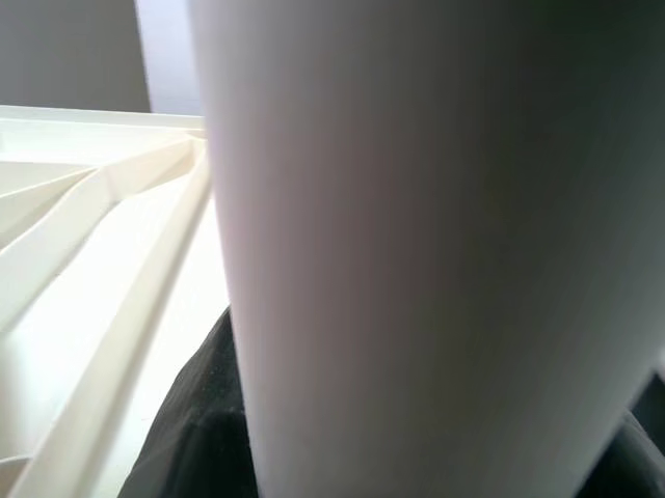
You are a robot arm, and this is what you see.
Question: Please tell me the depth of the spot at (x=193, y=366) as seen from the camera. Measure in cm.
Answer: 6.6 centimeters

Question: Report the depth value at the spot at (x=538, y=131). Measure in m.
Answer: 0.043 meters

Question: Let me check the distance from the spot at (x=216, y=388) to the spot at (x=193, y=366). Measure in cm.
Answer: 0.7 centimeters

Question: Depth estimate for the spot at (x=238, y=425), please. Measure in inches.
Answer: 2.4 inches

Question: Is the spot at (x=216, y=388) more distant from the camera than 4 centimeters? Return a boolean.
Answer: true

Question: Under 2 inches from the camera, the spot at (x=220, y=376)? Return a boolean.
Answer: false

